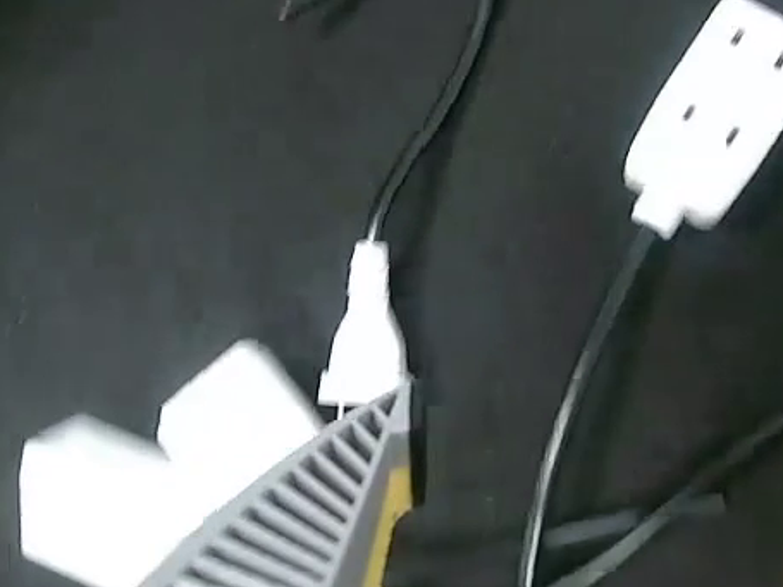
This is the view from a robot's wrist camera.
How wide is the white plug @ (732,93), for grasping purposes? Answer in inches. Approx. 1.2 inches.
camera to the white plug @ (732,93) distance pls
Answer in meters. Approx. 0.189 meters.
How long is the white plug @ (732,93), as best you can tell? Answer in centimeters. Approx. 5.9 centimeters.
